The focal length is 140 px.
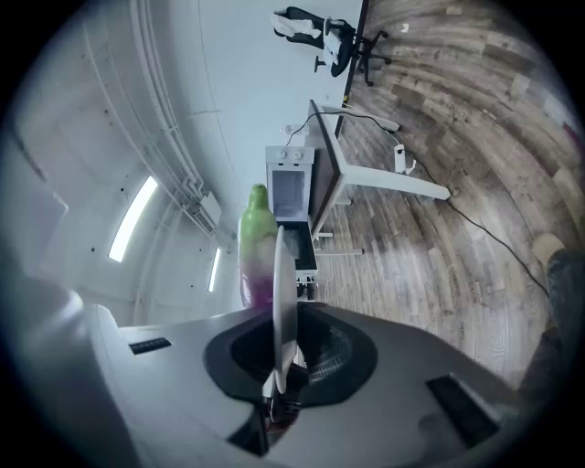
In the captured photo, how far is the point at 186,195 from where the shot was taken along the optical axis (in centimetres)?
263.1

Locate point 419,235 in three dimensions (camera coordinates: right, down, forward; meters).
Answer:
(0.872, 0.026, 0.767)

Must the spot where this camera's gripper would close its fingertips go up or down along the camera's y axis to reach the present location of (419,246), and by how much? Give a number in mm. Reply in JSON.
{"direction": "down", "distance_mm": 49}

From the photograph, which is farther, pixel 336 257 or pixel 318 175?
pixel 336 257

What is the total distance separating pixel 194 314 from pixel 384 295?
4364mm

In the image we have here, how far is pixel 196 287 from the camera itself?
10.523 ft

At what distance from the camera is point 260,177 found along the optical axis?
3.02m

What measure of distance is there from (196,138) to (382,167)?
3.07 metres

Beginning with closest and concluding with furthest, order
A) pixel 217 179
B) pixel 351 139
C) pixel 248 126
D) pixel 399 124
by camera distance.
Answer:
pixel 399 124 → pixel 351 139 → pixel 248 126 → pixel 217 179

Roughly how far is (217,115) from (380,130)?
2.43 meters

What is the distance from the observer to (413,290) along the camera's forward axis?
0.77 meters

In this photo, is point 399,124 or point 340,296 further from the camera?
point 340,296

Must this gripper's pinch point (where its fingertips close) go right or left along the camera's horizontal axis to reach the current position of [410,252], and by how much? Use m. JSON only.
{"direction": "right", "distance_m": 0.872}

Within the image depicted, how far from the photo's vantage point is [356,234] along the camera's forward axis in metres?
1.65

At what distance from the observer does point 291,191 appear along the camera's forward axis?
0.99 meters

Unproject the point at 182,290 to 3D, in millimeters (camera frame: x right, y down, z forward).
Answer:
(-2699, 1422, 2669)

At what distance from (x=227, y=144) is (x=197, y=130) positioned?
2.055ft

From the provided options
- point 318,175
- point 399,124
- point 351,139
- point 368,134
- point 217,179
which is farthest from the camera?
point 217,179

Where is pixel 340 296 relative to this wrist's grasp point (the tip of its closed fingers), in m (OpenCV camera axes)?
(0.761, 0.997, 1.943)

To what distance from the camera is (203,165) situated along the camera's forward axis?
258.7 centimetres

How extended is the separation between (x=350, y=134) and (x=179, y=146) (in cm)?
276.6

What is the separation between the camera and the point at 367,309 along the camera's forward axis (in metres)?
1.30

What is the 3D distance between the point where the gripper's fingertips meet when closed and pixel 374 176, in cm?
52.5

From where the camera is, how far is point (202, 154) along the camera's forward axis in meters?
2.33

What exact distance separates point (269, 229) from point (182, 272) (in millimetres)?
3877

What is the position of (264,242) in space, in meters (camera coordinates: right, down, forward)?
(-0.023, 0.009, 0.109)

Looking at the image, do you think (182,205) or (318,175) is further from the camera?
(182,205)
